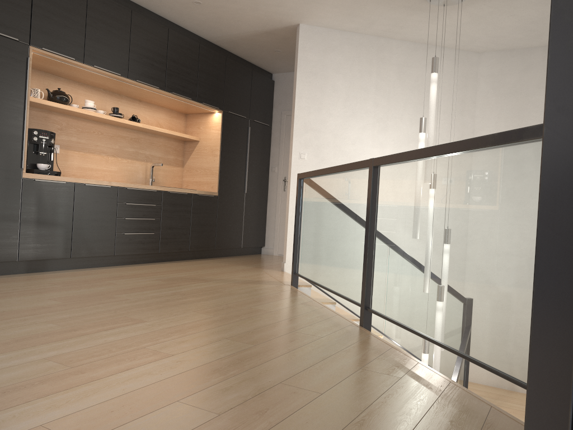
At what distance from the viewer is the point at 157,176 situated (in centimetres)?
624

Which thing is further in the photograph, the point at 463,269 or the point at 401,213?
the point at 401,213

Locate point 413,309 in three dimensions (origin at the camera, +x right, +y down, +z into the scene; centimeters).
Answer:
(62, 47, 244)

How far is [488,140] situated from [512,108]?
438 centimetres

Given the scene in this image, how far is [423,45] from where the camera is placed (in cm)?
578

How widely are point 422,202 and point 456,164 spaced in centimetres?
31

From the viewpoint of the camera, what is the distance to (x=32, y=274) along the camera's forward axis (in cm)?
418

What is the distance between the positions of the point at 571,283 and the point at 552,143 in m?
0.15

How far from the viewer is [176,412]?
1.57 meters

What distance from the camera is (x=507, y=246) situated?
1819 millimetres

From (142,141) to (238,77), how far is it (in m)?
1.58

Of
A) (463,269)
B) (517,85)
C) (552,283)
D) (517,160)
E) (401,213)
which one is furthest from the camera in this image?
(517,85)

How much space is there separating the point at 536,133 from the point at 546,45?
4.74m

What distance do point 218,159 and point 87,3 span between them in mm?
2390

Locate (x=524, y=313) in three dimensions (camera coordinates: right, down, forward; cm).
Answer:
(82, 34, 172)

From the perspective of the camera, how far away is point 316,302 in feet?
12.1

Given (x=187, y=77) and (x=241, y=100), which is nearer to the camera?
(x=187, y=77)

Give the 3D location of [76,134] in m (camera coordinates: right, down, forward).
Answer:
(-2.20, -0.84, 5.20)

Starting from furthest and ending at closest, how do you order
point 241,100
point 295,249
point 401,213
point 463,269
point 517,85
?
point 241,100
point 517,85
point 295,249
point 401,213
point 463,269

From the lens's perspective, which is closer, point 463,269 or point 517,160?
point 517,160

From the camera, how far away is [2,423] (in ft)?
4.69

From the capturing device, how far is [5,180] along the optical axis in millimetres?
3978

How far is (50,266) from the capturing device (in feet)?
14.5
